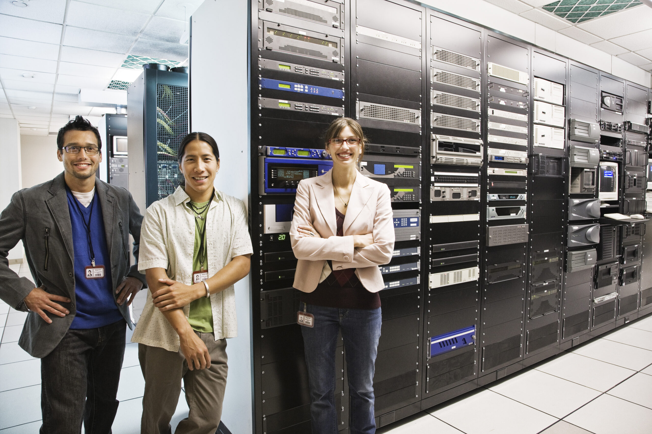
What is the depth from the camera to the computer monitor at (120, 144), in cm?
587.5
